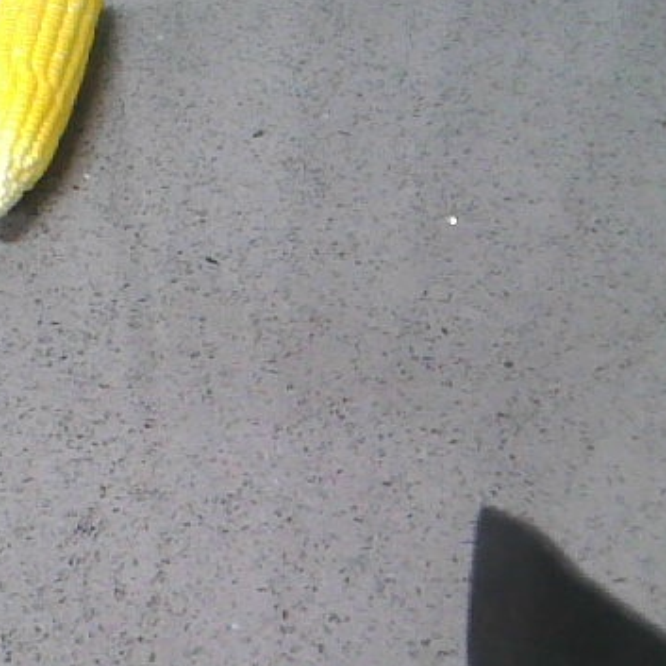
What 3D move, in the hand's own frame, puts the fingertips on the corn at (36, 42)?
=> left: 79 mm, up: 57 mm, forward: 353 mm
